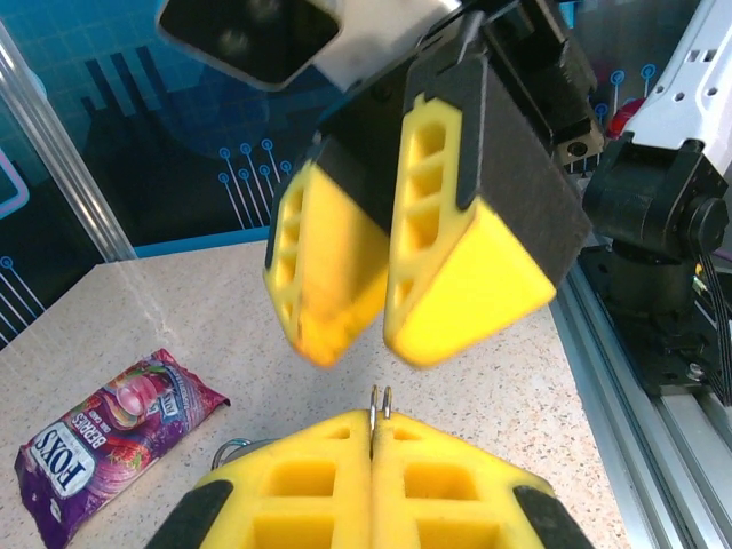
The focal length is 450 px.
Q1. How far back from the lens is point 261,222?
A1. Estimated at 0.771 m.

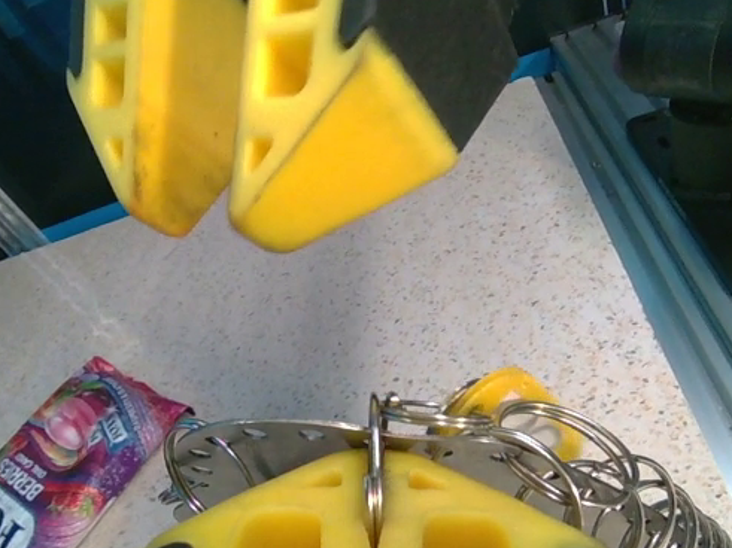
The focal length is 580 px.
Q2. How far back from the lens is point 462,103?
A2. Estimated at 0.106 m.

